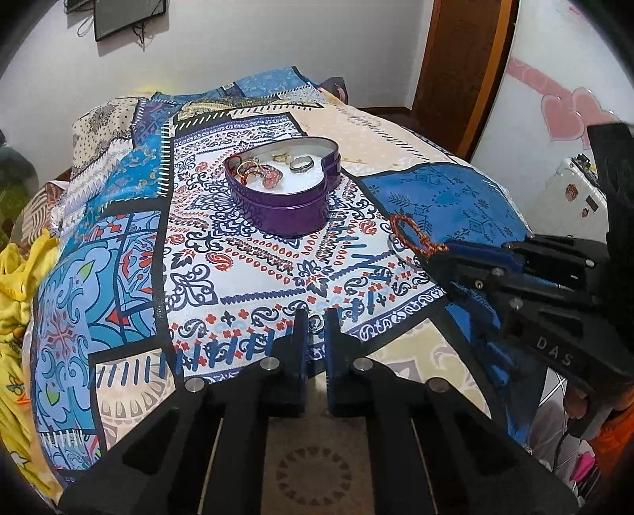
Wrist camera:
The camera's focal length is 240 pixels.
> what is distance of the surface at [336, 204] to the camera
Roughly 7.7in.
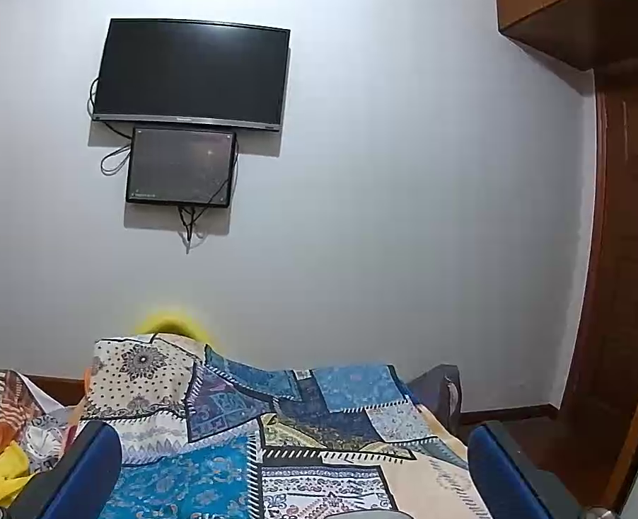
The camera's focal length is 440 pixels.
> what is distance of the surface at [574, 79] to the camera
Roughly 81.1in.
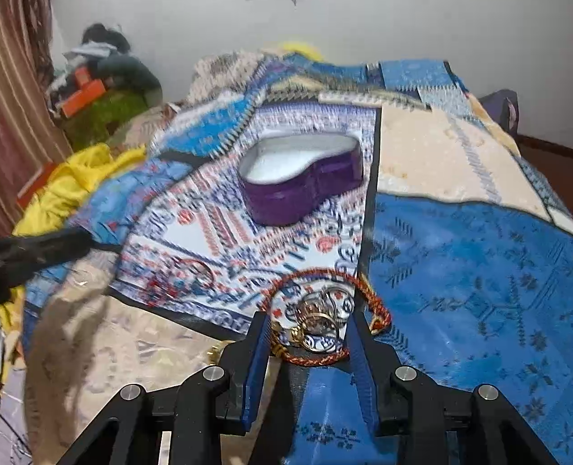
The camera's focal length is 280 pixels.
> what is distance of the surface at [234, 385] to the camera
Roughly 2.8in.
